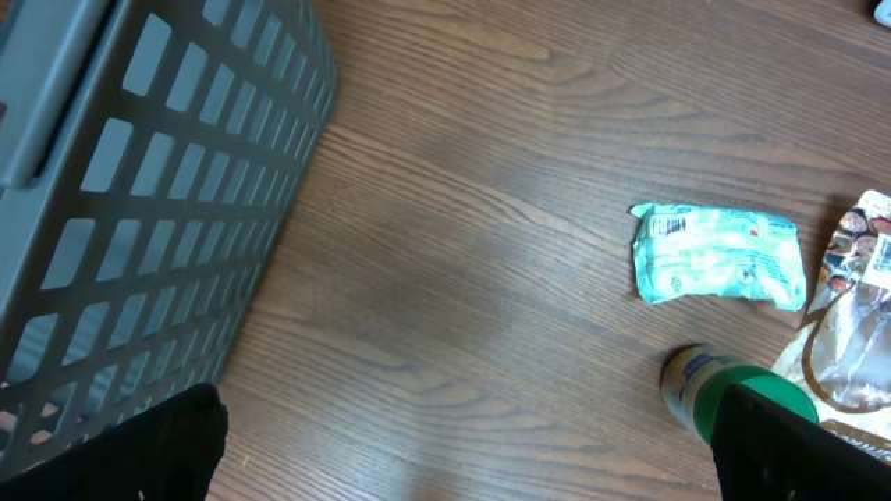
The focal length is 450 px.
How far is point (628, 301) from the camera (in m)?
0.37
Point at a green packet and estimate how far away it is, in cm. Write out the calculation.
Location: (710, 251)
Edge pixels: (716, 295), (720, 208)
Size in the image = √((720 − 716)² + (295 − 208)²) = 87 px
Actual size ≈ 6.6 cm
Depth = focal length × actual size ÷ size in the image = 450 × 6.6 ÷ 87 = 34.1 cm
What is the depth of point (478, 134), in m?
0.38
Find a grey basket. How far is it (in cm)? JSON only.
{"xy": [141, 227], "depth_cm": 18.2}
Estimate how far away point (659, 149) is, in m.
0.37
